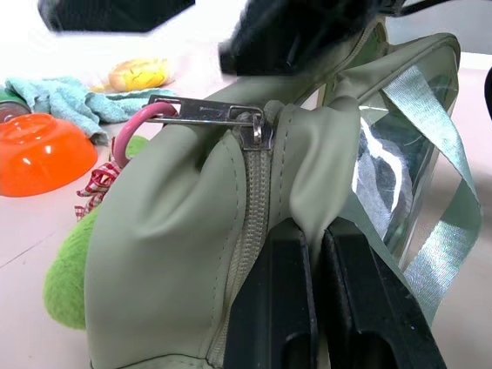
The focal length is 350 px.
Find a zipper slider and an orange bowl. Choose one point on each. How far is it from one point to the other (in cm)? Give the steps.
Zipper slider: pixel (194, 112), depth ~ 9.7 cm
Orange bowl: pixel (45, 151), depth ~ 34.0 cm
Offset across the image ~ 21.3 cm
Depth offset = 34.0 - 9.7 = 24.3 cm
Distance = sqrt(offset across the image**2 + depth offset**2) = sqrt(21.3**2 + 24.3**2) = 32.3 cm
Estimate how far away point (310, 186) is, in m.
0.088
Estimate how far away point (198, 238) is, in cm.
9.1
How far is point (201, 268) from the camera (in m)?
0.094
